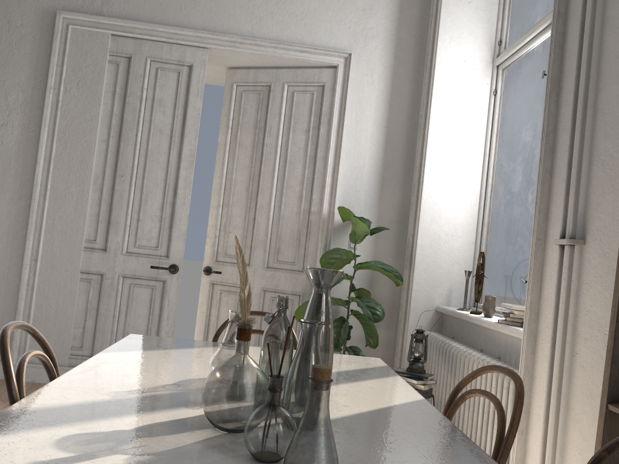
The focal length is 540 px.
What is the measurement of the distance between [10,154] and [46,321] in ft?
4.41

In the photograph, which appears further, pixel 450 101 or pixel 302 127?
pixel 302 127

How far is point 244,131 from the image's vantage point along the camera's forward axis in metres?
4.73

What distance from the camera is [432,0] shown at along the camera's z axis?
4.30 meters

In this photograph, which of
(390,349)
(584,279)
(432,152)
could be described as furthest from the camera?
(390,349)

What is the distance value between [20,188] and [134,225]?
92 cm

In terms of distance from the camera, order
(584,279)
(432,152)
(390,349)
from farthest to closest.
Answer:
1. (390,349)
2. (432,152)
3. (584,279)

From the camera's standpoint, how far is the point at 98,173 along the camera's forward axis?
14.2ft

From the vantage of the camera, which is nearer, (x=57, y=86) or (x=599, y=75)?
(x=599, y=75)

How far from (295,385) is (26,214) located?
146 inches

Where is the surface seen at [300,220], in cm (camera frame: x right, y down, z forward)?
(-7, -13, 449)

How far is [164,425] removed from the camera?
1198mm

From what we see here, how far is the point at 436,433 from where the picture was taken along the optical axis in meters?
1.37

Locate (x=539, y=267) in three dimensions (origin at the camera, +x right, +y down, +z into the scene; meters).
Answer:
(0.95, 0.13, 2.22)

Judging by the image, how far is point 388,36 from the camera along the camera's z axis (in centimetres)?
452

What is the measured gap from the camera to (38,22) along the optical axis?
428 centimetres

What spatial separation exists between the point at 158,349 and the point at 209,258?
2.71 m

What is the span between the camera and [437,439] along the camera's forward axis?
4.32ft

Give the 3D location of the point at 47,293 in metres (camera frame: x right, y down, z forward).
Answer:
(-2.06, 0.45, 4.21)

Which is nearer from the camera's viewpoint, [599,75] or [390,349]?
[599,75]

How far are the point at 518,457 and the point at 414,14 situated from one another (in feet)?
12.0

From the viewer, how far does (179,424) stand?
1217 mm

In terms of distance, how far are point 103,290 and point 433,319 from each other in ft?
8.53
